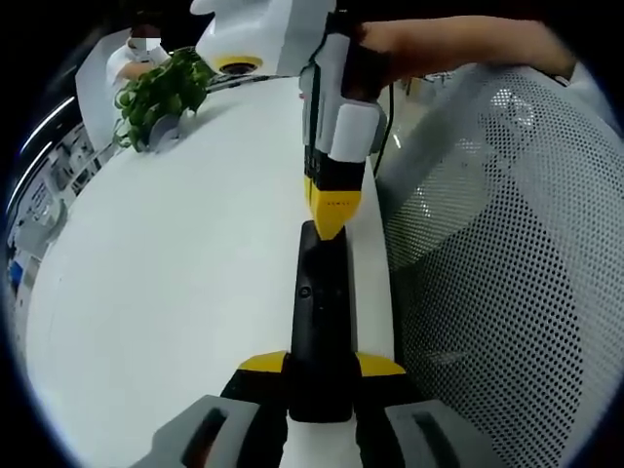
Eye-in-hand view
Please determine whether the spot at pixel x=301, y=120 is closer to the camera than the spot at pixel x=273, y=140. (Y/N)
N.
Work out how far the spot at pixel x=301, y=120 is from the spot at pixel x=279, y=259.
Roughly 34.9 cm.
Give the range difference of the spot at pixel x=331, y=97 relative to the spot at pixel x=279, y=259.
Roughly -9.4 cm.
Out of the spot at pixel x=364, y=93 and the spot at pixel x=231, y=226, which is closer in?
The spot at pixel x=364, y=93.
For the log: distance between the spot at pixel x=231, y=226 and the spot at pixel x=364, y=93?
Roughly 16.9 cm.
